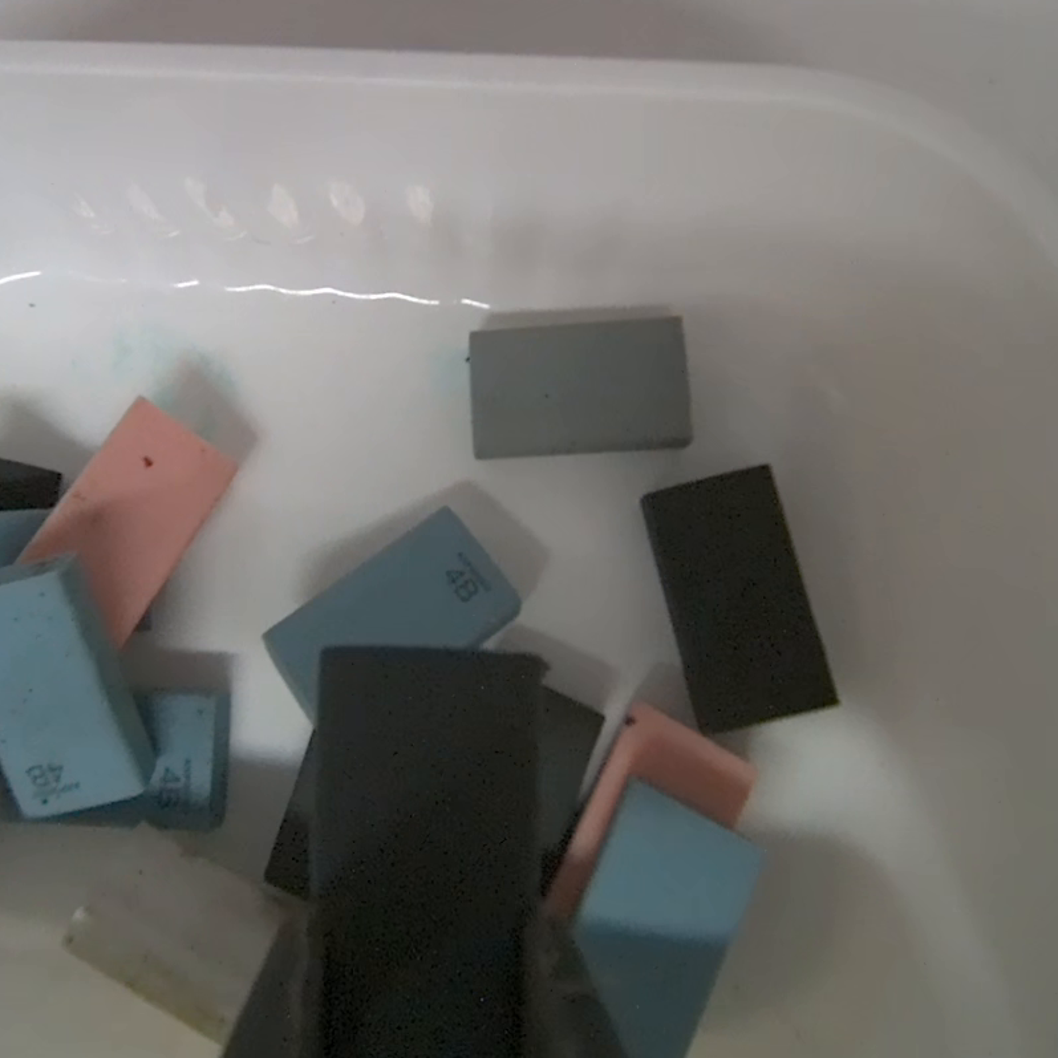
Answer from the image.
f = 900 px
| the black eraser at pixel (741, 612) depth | 0.175 m |
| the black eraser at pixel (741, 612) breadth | 0.027 m |
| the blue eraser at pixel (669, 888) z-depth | 0.157 m |
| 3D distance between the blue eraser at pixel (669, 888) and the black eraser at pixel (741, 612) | 0.050 m |
